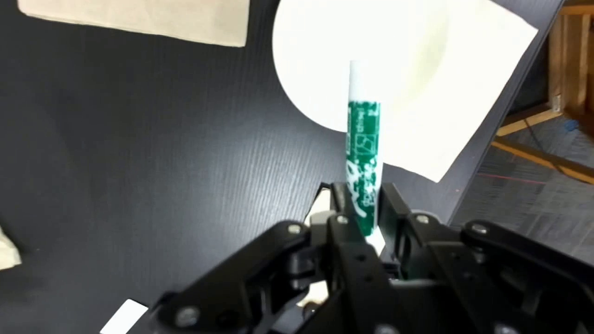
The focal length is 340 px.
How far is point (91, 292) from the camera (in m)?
0.391
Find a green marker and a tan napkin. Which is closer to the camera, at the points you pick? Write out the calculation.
Green marker: pixel (364, 163), depth ≈ 15.5 cm
Tan napkin: pixel (205, 21), depth ≈ 26.7 cm
Comparison: 15.5 < 26.7
Closer to the camera: green marker
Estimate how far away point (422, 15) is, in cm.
26.9
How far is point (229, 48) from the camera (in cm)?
28.0
